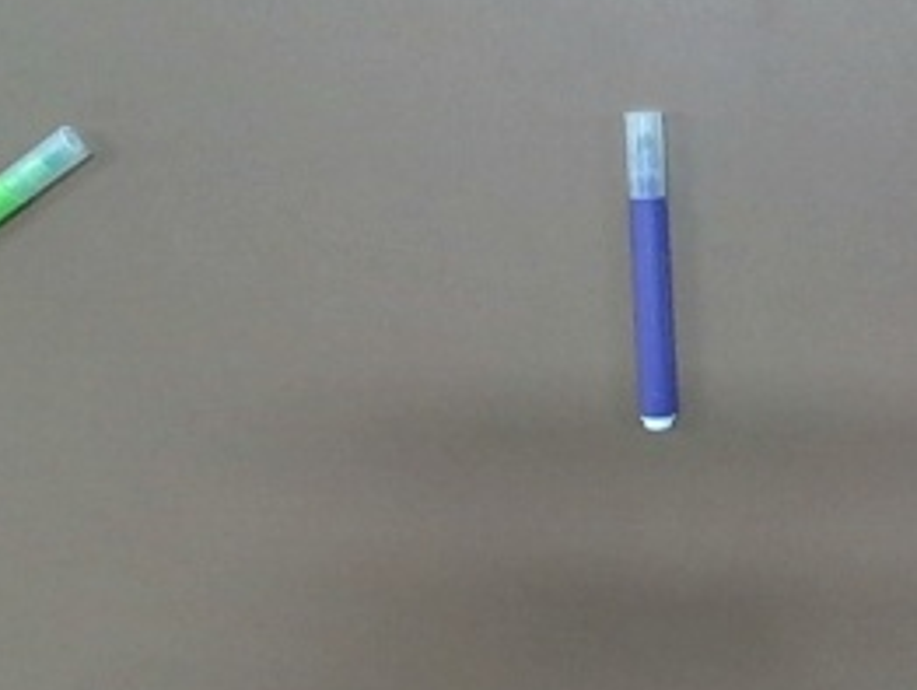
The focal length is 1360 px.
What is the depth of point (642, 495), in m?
0.58
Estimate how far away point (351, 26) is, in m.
0.56
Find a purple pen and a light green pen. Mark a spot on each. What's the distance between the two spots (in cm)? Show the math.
Purple pen: pixel (649, 131), depth ≈ 55.8 cm
Light green pen: pixel (1, 201), depth ≈ 58.3 cm
Gap across the image ≈ 28.1 cm
Depth gap = 58.3 − 55.8 = 2.5 cm
Total distance = √(gap across the image² + depth gap²) = √(28.1² + 2.5²) = 28.2 cm
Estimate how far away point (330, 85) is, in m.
0.57
